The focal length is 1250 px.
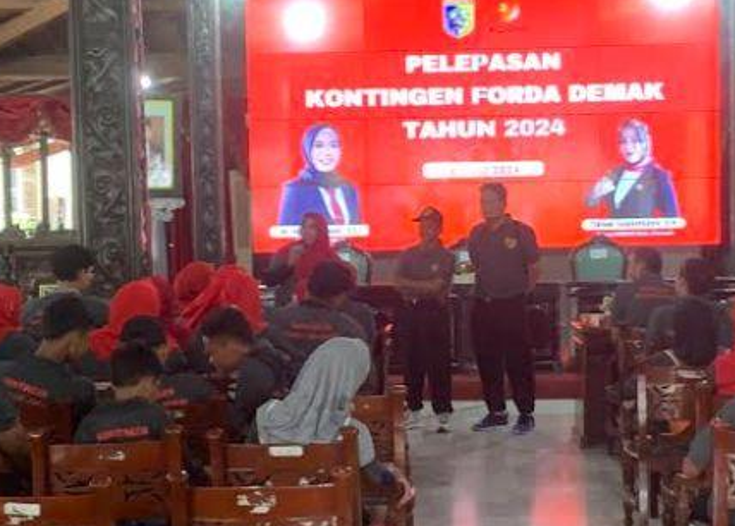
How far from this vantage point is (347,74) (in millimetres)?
11466

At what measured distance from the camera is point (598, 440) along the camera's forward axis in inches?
272

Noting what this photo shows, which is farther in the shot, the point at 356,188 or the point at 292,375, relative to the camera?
the point at 356,188

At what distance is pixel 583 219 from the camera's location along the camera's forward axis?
11.4 m

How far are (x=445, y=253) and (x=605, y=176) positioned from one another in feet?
12.9

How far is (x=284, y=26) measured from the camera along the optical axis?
11.5 m

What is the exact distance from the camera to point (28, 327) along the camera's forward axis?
607 cm

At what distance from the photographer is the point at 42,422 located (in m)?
3.89

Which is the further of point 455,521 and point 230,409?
point 455,521

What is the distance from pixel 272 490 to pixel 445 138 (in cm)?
907

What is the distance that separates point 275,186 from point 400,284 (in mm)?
3831

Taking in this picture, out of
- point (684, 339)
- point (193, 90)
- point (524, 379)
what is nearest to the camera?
point (684, 339)

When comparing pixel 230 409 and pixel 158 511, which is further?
pixel 230 409

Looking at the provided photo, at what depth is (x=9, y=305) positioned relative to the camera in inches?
199

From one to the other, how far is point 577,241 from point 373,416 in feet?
24.7

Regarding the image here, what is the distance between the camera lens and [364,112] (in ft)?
37.6

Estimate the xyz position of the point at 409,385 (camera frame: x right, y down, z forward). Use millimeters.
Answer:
(273, 795, 8095)

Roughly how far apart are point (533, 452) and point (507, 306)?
1.00 meters

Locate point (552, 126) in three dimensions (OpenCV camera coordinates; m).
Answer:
(1.68, -1.24, 11.35)

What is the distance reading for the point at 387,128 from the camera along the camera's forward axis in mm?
11471

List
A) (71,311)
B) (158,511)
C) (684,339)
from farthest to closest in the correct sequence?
(684,339), (71,311), (158,511)

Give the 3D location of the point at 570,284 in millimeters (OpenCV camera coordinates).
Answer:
(1503, 158, 9184)

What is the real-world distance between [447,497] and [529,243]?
2.04 meters
